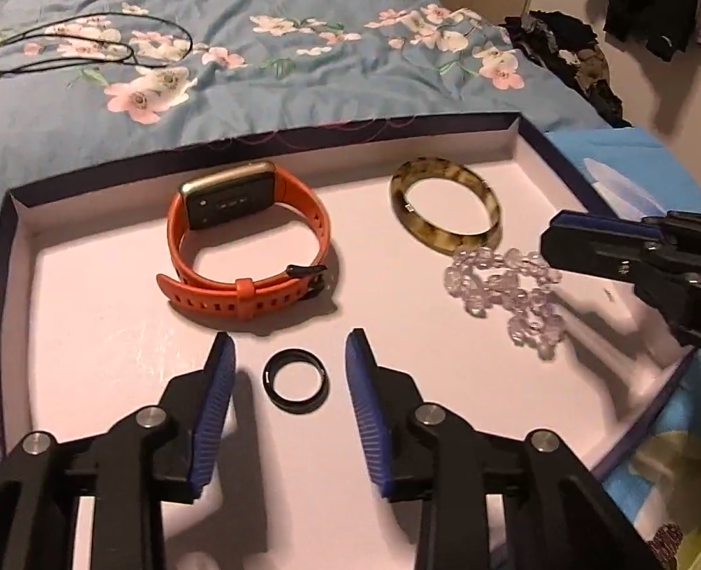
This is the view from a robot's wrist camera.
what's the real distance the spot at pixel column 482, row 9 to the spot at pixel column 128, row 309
Around 228.0 cm, point to point.
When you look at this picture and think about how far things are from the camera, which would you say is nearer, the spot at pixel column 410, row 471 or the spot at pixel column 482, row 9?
The spot at pixel column 410, row 471 is the nearer one.
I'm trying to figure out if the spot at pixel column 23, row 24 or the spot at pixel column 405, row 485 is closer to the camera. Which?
The spot at pixel column 405, row 485 is nearer the lens.
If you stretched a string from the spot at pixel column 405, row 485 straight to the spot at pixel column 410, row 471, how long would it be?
approx 0.3 cm
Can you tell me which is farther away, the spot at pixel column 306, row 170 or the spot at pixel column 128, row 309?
That would be the spot at pixel column 306, row 170.
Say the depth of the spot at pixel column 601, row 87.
It's 117.8 cm away.
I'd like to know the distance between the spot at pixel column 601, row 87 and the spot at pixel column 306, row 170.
I get 160.0 cm.
